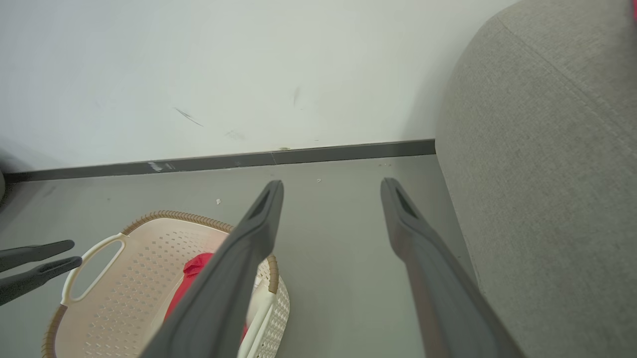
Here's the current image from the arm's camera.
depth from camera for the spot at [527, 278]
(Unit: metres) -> It's roughly 0.187 m from the lens.
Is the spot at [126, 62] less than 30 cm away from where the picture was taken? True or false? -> false
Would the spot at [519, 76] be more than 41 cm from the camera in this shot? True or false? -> false
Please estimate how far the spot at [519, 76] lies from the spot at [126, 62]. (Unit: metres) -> I'd say 0.591 m.
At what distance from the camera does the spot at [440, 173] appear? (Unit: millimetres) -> Roughly 519 mm.
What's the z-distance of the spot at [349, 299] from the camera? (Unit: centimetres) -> Looks like 39.8 cm.
